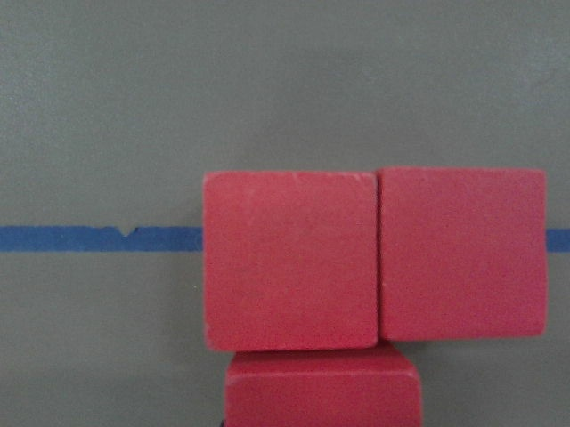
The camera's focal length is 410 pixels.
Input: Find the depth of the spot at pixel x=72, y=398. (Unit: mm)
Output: 161 millimeters
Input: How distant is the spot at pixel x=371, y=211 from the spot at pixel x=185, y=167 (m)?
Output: 0.080 meters
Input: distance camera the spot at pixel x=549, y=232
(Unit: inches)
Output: 6.9 inches
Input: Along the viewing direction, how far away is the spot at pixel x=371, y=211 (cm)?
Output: 12.1 centimeters
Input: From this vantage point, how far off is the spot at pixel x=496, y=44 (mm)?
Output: 176 millimeters
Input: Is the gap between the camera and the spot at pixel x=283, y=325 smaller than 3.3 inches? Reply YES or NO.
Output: NO
